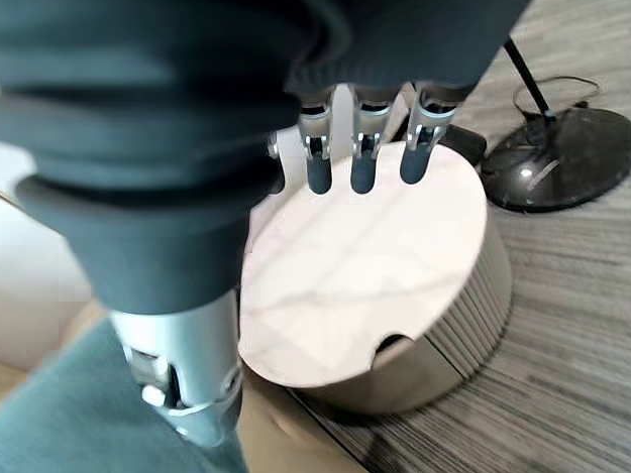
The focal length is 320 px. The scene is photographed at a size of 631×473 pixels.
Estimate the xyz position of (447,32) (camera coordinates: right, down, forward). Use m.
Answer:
(0.028, -0.044, 0.072)

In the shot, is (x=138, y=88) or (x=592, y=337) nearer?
(x=138, y=88)

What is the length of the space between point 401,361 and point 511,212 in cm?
55.6

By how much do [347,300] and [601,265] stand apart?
50.6 cm

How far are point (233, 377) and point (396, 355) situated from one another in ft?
1.328

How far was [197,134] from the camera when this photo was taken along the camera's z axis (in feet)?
0.138

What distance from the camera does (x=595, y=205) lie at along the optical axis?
713 millimetres

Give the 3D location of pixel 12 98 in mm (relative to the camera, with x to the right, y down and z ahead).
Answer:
(-36, -17, 37)

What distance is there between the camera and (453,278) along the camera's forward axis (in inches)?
18.25

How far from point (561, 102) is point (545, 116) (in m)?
0.145

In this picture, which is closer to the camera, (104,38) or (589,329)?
(104,38)

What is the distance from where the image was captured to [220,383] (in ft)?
0.239

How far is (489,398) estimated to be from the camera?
582 mm

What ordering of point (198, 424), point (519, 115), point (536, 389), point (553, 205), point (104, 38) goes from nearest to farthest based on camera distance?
1. point (104, 38)
2. point (198, 424)
3. point (536, 389)
4. point (553, 205)
5. point (519, 115)

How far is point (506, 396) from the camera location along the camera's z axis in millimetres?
570

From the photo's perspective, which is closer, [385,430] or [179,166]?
[179,166]

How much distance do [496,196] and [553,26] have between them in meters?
0.801

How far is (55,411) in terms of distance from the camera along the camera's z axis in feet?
0.522

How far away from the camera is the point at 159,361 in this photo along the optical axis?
6.2 cm

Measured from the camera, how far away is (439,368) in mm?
512

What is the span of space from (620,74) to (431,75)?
1203mm

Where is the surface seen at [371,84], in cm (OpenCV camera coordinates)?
(1.4, -3.9, 8.4)

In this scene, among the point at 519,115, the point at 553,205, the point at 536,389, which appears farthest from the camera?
the point at 519,115
